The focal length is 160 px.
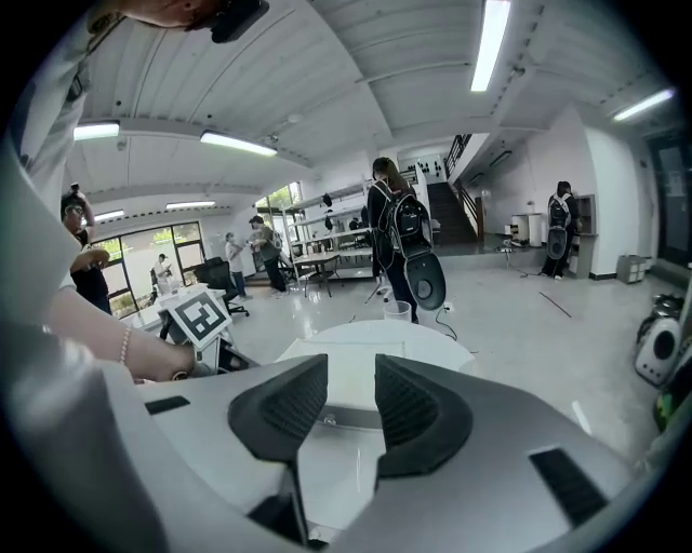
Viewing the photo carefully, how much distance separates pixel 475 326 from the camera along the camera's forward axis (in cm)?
127.8

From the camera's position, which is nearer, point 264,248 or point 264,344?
point 264,344

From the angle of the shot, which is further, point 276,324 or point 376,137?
point 376,137

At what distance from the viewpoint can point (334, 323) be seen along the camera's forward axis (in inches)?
72.52

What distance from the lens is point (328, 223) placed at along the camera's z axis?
9.864ft

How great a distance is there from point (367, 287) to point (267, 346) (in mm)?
1779

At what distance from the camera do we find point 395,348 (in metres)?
0.297

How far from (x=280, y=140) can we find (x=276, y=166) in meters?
0.900

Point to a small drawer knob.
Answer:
(327, 420)

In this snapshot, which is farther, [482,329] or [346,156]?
[346,156]

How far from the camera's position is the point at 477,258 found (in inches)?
105.22

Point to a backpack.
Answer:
(395, 232)

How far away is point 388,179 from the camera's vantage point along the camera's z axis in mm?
1173

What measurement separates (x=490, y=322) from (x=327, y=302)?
209.2 centimetres

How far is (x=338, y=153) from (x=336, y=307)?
3.073 meters

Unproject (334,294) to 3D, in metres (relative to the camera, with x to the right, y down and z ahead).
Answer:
(-0.248, 0.340, 2.771)

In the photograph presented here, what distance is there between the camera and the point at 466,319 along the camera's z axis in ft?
4.640

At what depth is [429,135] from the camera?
2298mm

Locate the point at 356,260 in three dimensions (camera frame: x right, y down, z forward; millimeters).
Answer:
(176, -337, 3967)
